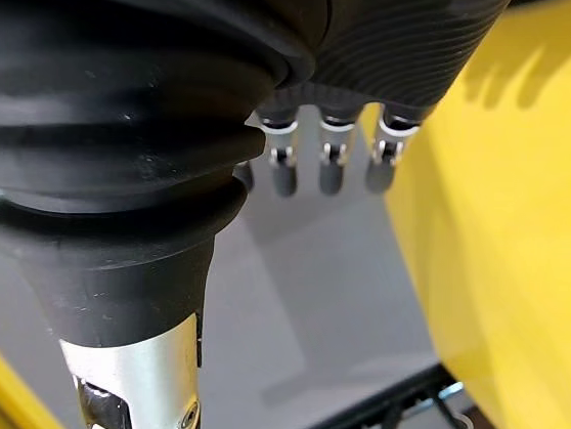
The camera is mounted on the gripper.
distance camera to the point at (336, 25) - 6.9 centimeters
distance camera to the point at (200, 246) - 6.8 centimeters
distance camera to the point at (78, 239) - 5.3 centimeters
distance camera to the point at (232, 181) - 7.2 centimeters
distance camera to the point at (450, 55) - 8.5 centimeters
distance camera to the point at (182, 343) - 7.7 centimeters
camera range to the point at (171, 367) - 7.7 centimeters
